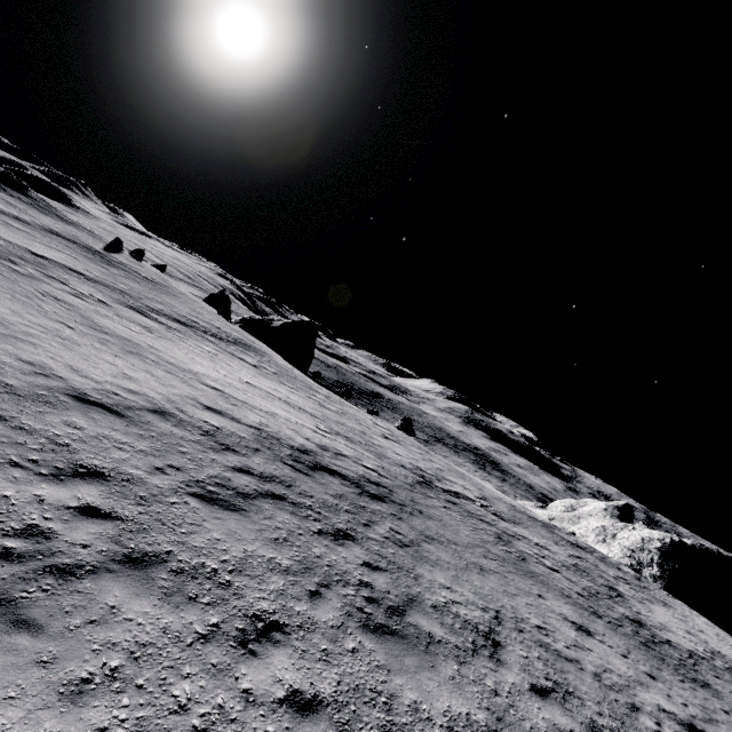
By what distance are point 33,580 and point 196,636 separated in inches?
79.3

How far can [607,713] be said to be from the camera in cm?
820

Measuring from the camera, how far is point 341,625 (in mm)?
6324

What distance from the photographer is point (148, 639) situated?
4.37 metres

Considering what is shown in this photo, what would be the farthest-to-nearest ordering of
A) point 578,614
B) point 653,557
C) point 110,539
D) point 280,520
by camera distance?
point 653,557 > point 578,614 > point 280,520 > point 110,539

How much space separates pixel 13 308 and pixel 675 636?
29631 mm

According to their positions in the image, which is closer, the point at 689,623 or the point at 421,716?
the point at 421,716

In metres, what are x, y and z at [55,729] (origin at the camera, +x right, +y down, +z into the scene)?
(-2.74, 3.21, 3.23)

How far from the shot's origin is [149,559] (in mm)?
5453

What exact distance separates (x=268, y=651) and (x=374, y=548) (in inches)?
191

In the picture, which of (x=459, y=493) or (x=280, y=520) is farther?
(x=459, y=493)

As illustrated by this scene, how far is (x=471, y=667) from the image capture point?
7.14m

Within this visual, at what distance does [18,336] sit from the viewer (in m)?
10.1

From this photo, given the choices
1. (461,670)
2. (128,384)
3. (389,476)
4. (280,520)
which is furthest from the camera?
(389,476)

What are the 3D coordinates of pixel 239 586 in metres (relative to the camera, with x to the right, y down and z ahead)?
(-2.04, 3.56, 5.91)

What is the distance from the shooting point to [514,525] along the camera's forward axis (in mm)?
20734

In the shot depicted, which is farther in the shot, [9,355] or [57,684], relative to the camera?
[9,355]

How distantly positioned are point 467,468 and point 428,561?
60.4m

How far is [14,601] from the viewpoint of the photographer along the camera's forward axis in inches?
157

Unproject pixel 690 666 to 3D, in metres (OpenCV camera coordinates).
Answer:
(12.48, 11.55, 14.09)

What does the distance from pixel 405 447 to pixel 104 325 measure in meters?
18.7

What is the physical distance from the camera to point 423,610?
8117mm

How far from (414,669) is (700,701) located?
40.3 ft
